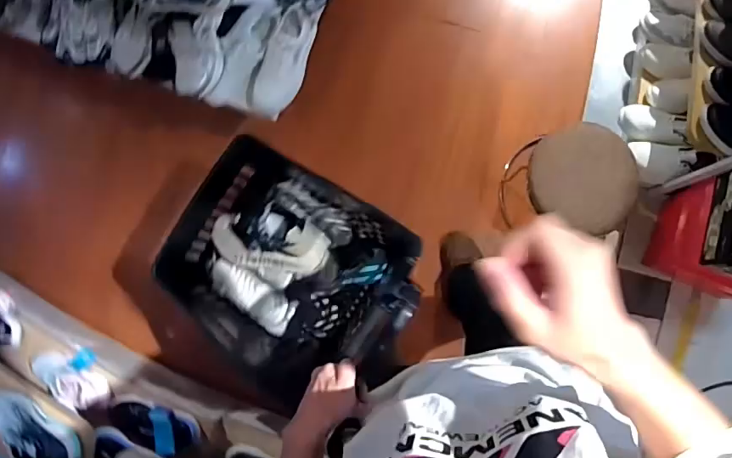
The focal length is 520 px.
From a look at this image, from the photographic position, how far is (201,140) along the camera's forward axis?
1494mm

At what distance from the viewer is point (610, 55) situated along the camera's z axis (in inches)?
51.70

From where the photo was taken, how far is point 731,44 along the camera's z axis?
2.754ft

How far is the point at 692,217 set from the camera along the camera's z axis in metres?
1.100

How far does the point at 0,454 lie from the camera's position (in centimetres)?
75.4

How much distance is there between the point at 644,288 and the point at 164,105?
153.5 centimetres

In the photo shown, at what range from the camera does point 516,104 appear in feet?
4.416

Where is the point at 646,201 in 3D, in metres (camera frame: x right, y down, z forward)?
(0.733, -0.054, 1.227)

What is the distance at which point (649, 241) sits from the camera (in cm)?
126.8

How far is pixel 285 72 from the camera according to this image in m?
1.030

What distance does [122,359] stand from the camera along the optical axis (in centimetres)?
118.7

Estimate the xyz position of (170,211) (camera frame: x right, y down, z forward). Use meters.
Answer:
(-0.538, -0.035, 1.362)

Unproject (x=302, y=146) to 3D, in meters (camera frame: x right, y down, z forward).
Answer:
(-0.171, -0.217, 1.382)

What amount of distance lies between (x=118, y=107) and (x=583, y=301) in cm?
169.2
